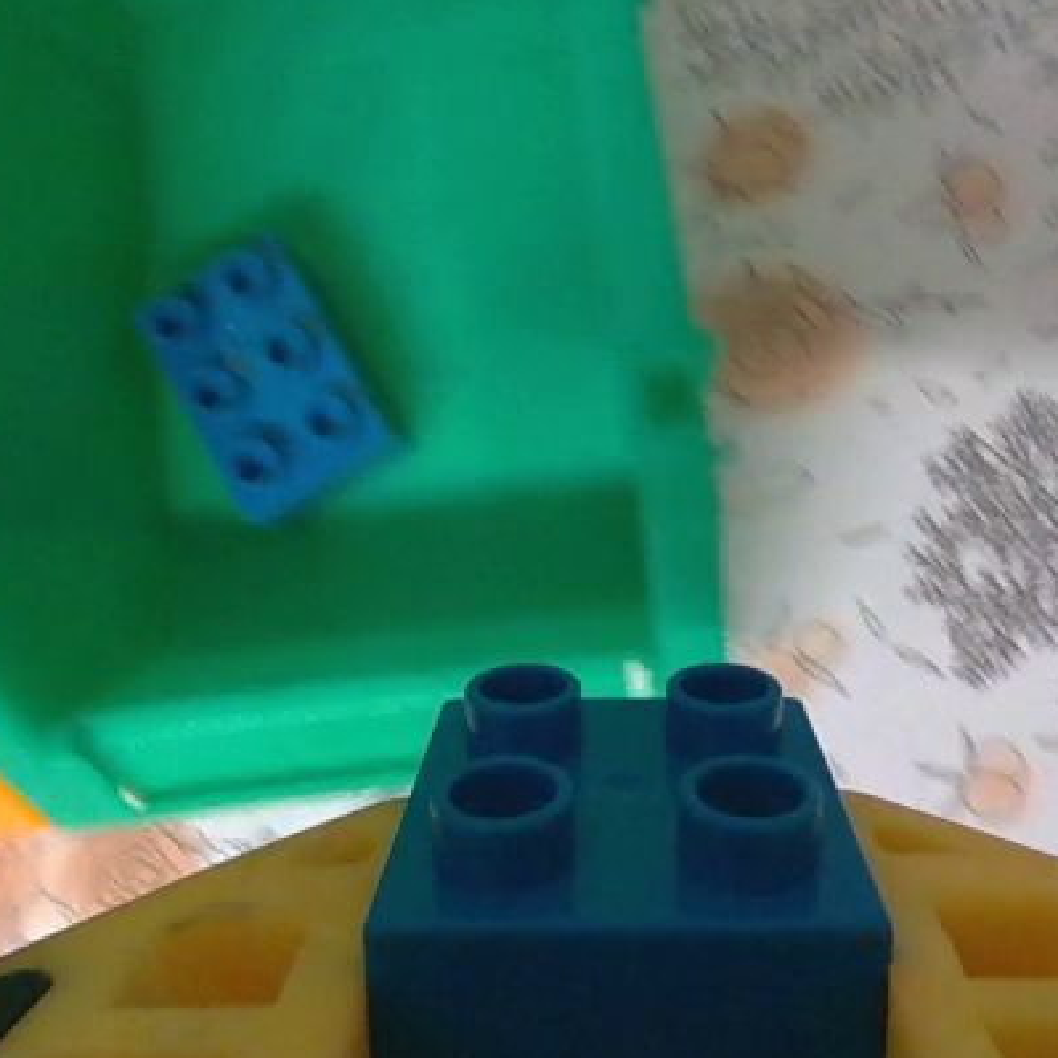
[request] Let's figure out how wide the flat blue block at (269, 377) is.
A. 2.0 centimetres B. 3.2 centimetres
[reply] B
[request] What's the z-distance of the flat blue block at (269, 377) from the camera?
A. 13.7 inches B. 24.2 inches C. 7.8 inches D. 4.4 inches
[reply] C
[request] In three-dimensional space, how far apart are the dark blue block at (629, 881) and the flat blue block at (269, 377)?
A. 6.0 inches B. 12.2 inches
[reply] A
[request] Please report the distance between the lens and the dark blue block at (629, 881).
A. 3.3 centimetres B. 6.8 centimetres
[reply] B
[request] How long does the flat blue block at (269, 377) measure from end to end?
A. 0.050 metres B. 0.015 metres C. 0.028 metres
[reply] A
